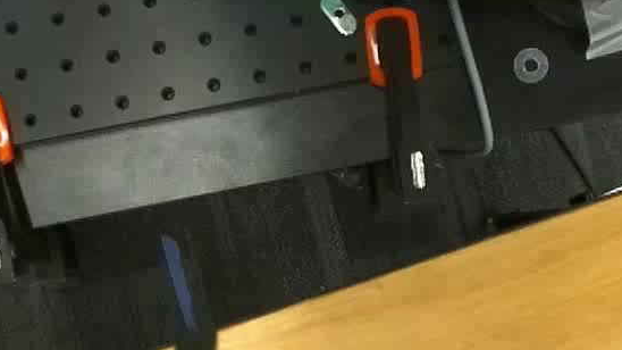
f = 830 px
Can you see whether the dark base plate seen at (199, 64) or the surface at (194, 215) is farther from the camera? The surface at (194, 215).
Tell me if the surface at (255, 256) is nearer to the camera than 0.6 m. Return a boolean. False
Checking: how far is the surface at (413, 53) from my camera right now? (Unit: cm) 45.8 cm.
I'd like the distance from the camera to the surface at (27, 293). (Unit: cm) 143.3 cm.
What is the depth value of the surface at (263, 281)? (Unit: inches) 56.9 in.
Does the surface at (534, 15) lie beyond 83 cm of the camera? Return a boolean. False
